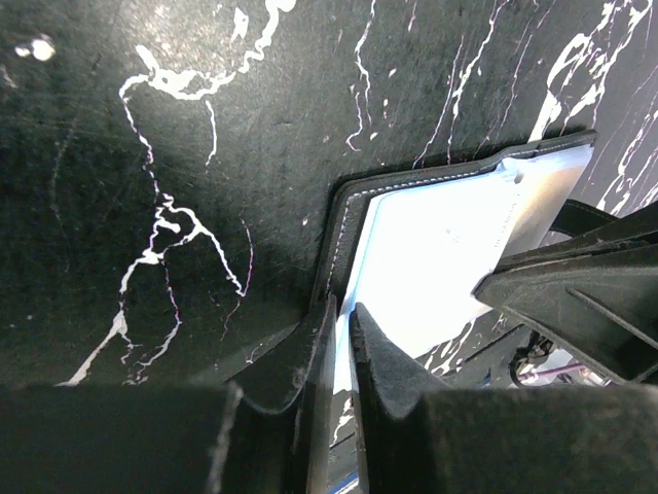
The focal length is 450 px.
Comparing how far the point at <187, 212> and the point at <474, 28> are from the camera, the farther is the point at <474, 28>.
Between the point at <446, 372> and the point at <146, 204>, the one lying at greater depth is the point at <446, 372>.
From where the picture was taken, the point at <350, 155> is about 11.8 cm away.
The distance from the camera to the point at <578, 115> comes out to 19.0 cm.
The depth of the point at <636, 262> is 16.4 cm.
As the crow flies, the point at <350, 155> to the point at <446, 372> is 23.4 cm.
